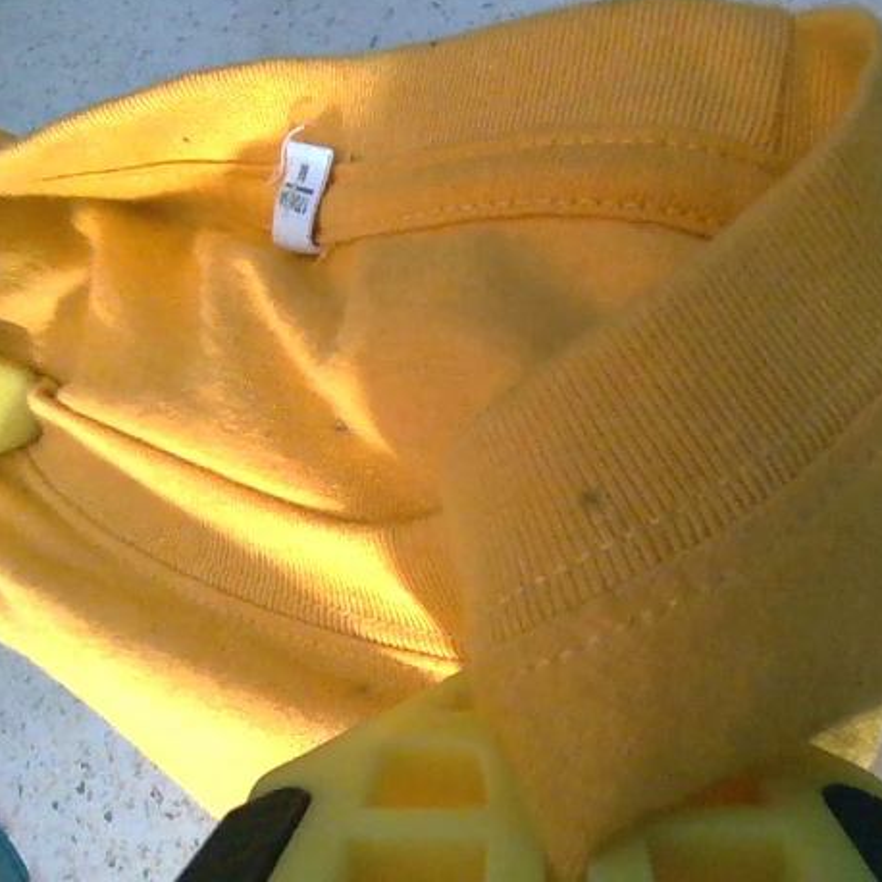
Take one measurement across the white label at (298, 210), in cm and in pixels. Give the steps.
Physical size: about 1.9 cm
Edges: (293, 249), (309, 144)
Size in the image = sqrt((309 - 293)^2 + (249 - 144)^2) = 106 px
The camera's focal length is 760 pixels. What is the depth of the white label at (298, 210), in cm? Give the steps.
Distance from the camera = focal length * physical size / size in the image = 760 * 1.9 / 106 = 13.6 cm
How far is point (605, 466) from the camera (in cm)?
7.2
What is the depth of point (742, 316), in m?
0.076
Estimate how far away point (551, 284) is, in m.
0.121
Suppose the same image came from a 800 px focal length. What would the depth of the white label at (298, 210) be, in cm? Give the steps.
Distance from the camera = focal length * physical size / size in the image = 800 * 1.9 / 106 = 14.3 cm
